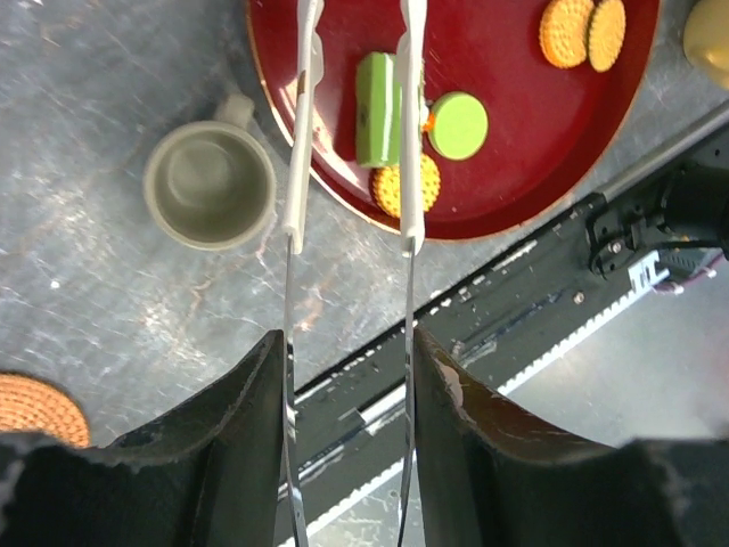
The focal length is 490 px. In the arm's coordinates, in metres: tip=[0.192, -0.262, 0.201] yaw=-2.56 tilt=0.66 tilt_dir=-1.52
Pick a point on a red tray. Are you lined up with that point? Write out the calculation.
Red tray: pixel (557, 108)
Spot straight below the gripper: (257, 234)
Offset right in the picture ~ 0.246 m
Offset up in the picture ~ 0.066 m
Picture right, in the arm's axes = (cos(yaw), sin(yaw)) = (cos(-2.56), sin(-2.56)) = (-0.836, -0.549)
Picture up, in the arm's axes = (-sin(yaw), cos(yaw)) = (0.549, -0.836)
Move = offset right * picture right + offset up * picture up = 0.246 * (-0.836, -0.549) + 0.066 * (0.549, -0.836) = (-0.169, -0.190) m
Goal = tip + move = (0.192, -0.262) + (-0.169, -0.190) = (0.023, -0.452) m
Length of the move = sqrt((-0.169)**2 + (-0.190)**2) = 0.254 m
Lined up (within 0.02 m)? 0.254 >= 0.02, so no
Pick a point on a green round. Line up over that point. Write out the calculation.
Green round: pixel (459, 131)
Spot straight below the gripper: (257, 234)
Offset right in the picture ~ 0.152 m
Offset up in the picture ~ 0.051 m
Picture right, in the arm's axes = (cos(yaw), sin(yaw)) = (cos(-2.56), sin(-2.56)) = (-0.836, -0.549)
Picture up, in the arm's axes = (-sin(yaw), cos(yaw)) = (0.549, -0.836)
Move = offset right * picture right + offset up * picture up = 0.152 * (-0.836, -0.549) + 0.051 * (0.549, -0.836) = (-0.099, -0.126) m
Goal = tip + move = (0.192, -0.262) + (-0.099, -0.126) = (0.093, -0.388) m
Length of the move = sqrt((-0.099)**2 + (-0.126)**2) = 0.160 m
Already lined up (within 0.02 m)? 0.160 >= 0.02, so no
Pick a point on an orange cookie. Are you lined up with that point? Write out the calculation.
Orange cookie: pixel (563, 27)
Spot straight below the gripper: (257, 234)
Offset right in the picture ~ 0.229 m
Offset up in the picture ~ 0.120 m
Picture right, in the arm's axes = (cos(yaw), sin(yaw)) = (cos(-2.56), sin(-2.56)) = (-0.836, -0.549)
Picture up, in the arm's axes = (-sin(yaw), cos(yaw)) = (0.549, -0.836)
Move = offset right * picture right + offset up * picture up = 0.229 * (-0.836, -0.549) + 0.120 * (0.549, -0.836) = (-0.126, -0.226) m
Goal = tip + move = (0.192, -0.262) + (-0.126, -0.226) = (0.066, -0.488) m
Length of the move = sqrt((-0.126)**2 + (-0.226)**2) = 0.259 m
Lined up (within 0.02 m)? 0.259 >= 0.02, so no
